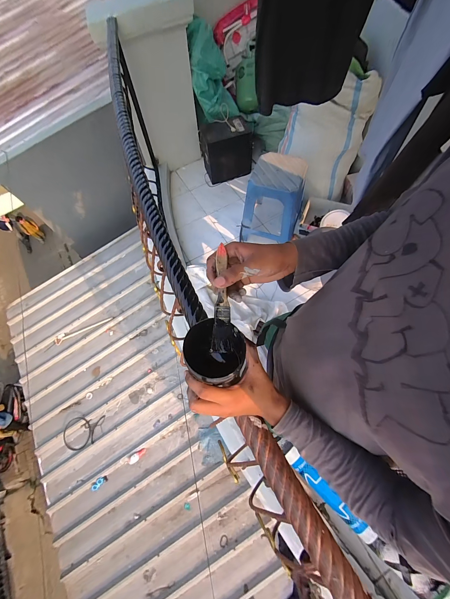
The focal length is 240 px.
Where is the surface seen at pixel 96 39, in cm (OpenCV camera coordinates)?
(-64.6, -130.7, 122.7)

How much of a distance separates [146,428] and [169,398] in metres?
0.332

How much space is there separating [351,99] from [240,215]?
2.877 ft

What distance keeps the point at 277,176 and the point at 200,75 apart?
940 mm

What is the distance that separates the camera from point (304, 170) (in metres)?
1.369

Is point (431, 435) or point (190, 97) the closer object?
point (431, 435)

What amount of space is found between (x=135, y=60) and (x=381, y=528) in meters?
2.087

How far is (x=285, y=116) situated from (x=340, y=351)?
6.946 ft

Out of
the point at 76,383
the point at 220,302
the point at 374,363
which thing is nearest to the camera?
the point at 374,363

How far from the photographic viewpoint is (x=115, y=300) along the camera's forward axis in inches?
105.53

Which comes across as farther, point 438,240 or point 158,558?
point 158,558

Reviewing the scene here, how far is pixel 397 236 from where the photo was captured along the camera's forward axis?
262mm

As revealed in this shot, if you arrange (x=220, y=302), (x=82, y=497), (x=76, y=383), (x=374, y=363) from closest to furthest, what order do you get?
(x=374, y=363)
(x=220, y=302)
(x=82, y=497)
(x=76, y=383)

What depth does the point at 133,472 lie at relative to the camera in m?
2.082

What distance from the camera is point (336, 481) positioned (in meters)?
0.342

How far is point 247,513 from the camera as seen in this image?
189.7 cm

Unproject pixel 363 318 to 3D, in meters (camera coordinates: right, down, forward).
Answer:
(0.157, 0.021, 0.279)

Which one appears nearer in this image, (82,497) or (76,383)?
(82,497)

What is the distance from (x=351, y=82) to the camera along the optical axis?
3.944ft

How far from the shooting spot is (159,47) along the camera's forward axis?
1394 millimetres

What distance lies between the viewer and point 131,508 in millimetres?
1995

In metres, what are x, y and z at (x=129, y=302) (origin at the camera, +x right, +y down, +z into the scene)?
(-1.048, 0.031, 2.654)

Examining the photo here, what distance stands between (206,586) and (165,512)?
526mm
